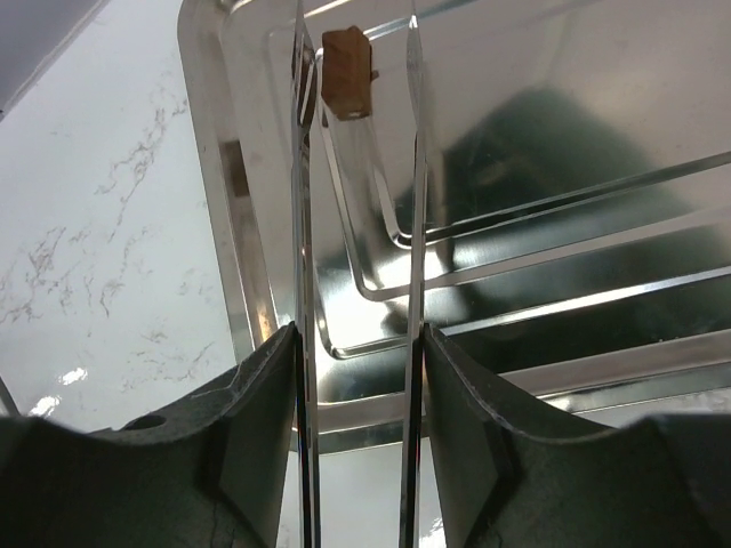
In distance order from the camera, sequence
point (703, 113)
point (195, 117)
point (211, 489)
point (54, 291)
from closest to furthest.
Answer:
point (211, 489), point (703, 113), point (195, 117), point (54, 291)

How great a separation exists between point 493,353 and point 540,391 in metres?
0.02

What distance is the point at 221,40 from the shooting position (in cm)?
24.1

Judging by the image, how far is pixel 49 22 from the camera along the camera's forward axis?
0.909ft

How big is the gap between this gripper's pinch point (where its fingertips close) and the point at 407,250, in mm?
73

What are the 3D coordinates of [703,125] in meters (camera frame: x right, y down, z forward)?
(0.141, -0.062, 0.183)

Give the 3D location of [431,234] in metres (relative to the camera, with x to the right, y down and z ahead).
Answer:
(0.031, -0.019, 0.208)

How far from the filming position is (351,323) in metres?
0.21

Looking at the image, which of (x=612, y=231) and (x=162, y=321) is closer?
(x=612, y=231)

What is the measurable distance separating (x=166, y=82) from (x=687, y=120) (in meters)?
0.26

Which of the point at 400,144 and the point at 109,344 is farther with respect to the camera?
the point at 109,344

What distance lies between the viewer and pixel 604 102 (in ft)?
0.63

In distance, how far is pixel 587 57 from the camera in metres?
0.20

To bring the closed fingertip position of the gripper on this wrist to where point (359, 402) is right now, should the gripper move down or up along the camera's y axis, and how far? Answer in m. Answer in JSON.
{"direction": "down", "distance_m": 0.039}

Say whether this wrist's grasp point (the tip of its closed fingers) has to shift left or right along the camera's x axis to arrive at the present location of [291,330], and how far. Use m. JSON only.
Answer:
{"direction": "left", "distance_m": 0.021}

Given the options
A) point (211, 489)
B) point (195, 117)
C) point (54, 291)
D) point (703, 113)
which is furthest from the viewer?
point (54, 291)

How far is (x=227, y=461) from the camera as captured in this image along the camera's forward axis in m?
0.07

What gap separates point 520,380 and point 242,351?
12.9cm

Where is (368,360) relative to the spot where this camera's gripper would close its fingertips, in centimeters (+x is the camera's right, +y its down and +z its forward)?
(0.4, 1.9, 6.2)

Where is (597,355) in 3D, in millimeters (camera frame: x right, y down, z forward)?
(98, 34, 186)

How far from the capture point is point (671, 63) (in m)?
0.19

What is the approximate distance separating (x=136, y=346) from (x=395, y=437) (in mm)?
151

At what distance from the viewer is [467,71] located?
8.22 inches

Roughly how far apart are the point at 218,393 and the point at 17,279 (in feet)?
0.84

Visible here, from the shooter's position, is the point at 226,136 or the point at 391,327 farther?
the point at 226,136

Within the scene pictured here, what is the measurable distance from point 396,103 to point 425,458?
0.17 m

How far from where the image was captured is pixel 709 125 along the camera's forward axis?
0.598 ft
